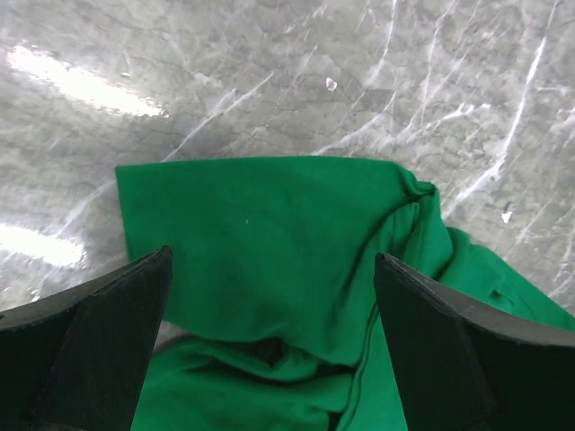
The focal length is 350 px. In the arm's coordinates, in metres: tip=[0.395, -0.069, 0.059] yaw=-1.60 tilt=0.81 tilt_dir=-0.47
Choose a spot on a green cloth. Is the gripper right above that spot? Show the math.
Green cloth: pixel (274, 240)
Spot straight below the gripper: (249, 243)
Error right in the picture: about 0.014 m
Error up in the picture: about 0.000 m
Picture right, in the arm's axes = (cos(yaw), sin(yaw)) = (cos(-1.60), sin(-1.60)) = (-0.029, -1.000)
Picture up, in the arm's axes = (-sin(yaw), cos(yaw)) = (1.000, -0.029)
Move = error right * picture right + error up * picture up = 0.014 * (-0.029, -1.000) + 0.000 * (1.000, -0.029) = (0.000, -0.014) m
Goal = tip + move = (0.395, -0.069) + (0.000, -0.014) = (0.395, -0.083) m
Distance to move = sqrt(0.000^2 + (-0.014)^2) = 0.014 m
Lined up (within 0.02 m)? 0.014 < 0.02, so yes
